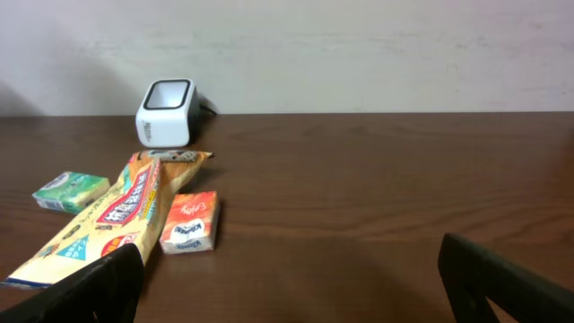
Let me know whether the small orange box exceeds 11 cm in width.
no
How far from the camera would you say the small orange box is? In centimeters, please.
28.8 cm
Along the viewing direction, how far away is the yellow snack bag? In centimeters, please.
30.1 cm
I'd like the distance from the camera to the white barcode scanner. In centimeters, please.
47.6 cm
